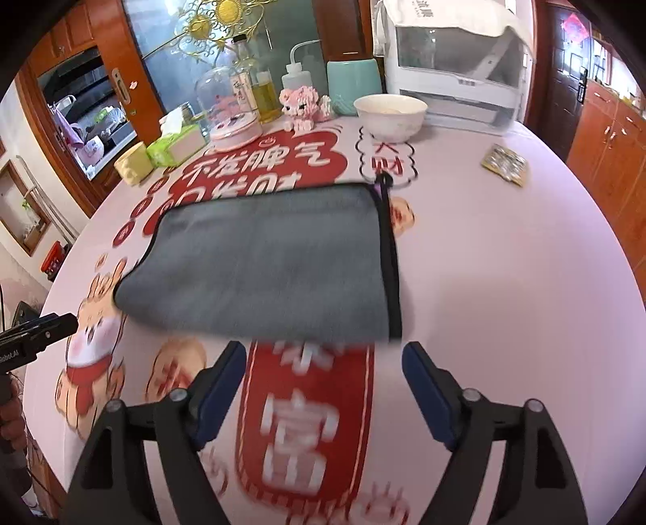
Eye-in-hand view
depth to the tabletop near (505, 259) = 19.6 cm
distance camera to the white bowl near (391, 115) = 27.6 cm
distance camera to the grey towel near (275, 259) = 22.3 cm
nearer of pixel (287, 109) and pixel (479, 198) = Pixel (479, 198)
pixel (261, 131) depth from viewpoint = 42.6 cm
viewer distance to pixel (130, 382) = 18.1 cm
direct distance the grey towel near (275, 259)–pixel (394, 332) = 12.3 cm
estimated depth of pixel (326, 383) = 16.6 cm
